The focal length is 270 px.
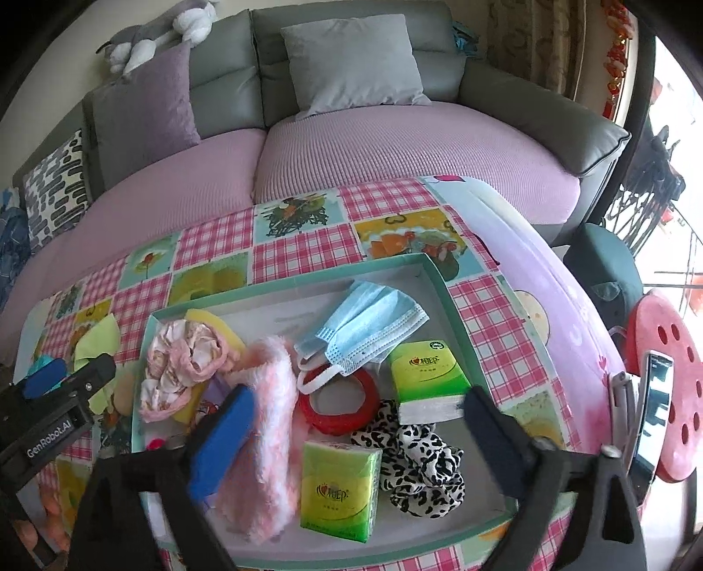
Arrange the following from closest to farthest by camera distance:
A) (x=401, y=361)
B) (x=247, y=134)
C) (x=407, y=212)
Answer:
(x=401, y=361)
(x=407, y=212)
(x=247, y=134)

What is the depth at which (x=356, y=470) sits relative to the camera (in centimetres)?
14.1

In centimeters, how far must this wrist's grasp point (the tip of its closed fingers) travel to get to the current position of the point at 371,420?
6.2

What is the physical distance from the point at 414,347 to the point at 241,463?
149 mm

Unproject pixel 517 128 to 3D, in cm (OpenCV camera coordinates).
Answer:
(48.3, -54.3, 56.5)

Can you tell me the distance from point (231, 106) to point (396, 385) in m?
0.97

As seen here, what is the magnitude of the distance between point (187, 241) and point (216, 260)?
0.278 feet

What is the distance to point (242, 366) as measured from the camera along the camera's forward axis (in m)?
0.18

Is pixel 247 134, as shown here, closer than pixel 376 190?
No

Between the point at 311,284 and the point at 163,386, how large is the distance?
6.27 inches

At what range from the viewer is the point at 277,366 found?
0.523ft

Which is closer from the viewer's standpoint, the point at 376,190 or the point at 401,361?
the point at 401,361

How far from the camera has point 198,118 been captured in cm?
61.0

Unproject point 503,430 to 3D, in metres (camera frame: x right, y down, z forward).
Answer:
(0.046, 0.037, 0.069)

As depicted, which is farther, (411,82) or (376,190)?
(411,82)

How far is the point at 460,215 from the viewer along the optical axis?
0.32 m

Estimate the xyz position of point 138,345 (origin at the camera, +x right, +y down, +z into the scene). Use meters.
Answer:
(-0.263, 0.043, 0.248)

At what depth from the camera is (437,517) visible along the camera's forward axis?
0.436 ft

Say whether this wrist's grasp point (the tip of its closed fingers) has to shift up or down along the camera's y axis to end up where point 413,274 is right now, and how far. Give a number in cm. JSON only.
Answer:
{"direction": "up", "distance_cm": 7.1}

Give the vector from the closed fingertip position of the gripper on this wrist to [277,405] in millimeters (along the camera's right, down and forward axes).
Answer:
(-49, 22, 25)

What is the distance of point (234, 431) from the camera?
85 millimetres

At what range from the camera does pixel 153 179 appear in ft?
1.67

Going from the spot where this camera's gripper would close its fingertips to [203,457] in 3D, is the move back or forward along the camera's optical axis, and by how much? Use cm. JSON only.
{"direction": "back", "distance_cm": 6.7}

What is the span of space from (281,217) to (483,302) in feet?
0.89

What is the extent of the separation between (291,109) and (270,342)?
86.1cm

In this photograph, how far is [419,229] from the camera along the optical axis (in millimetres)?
307

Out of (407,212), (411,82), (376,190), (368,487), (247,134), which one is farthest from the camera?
(247,134)
